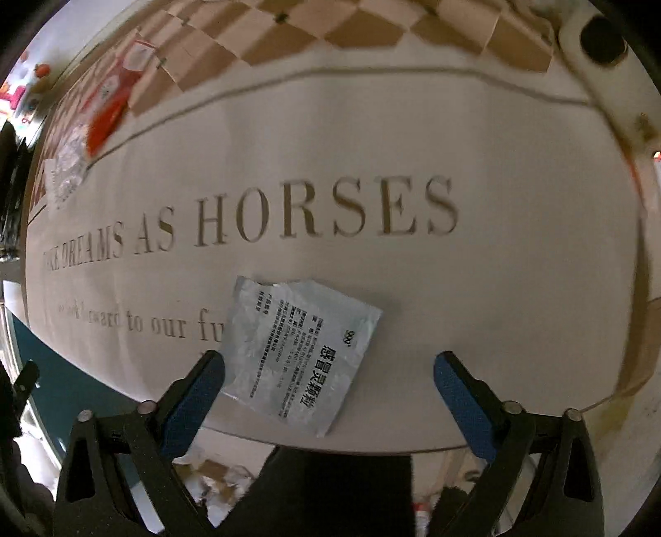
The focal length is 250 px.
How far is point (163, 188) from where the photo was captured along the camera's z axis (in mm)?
147

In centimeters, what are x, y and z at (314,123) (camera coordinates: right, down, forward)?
(-0.8, -9.1, 13.0)

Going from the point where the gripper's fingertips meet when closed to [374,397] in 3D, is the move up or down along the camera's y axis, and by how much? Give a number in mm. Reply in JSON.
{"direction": "down", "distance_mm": 32}

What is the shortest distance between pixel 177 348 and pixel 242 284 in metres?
0.078

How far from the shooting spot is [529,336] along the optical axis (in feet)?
0.382

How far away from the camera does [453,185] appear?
120mm

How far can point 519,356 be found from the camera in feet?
0.385

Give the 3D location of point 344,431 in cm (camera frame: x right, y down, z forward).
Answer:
(1.0, 9.4, 13.9)

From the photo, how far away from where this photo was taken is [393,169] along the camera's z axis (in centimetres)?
12.4

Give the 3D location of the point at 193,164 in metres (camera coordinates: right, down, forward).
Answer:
(-0.089, -0.077, 0.141)

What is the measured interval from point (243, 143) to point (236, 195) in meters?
0.035

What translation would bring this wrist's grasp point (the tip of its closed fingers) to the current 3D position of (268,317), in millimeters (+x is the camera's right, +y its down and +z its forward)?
(-34, -16, 10)

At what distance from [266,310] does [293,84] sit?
14.4 cm

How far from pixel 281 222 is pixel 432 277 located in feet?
0.281

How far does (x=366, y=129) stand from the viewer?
0.410ft

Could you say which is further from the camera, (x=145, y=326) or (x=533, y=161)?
(x=145, y=326)

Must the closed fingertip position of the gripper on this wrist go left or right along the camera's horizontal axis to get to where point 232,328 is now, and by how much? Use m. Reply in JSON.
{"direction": "left", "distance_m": 0.058}

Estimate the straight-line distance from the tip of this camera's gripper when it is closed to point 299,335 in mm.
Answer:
20

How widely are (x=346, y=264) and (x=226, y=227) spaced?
0.074m

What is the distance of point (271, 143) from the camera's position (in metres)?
0.136

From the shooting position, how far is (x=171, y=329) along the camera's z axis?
0.157 metres

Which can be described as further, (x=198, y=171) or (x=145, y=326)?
(x=145, y=326)

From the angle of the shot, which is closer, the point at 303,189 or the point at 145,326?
the point at 303,189

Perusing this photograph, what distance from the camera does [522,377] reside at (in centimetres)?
11.7

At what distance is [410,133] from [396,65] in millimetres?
56
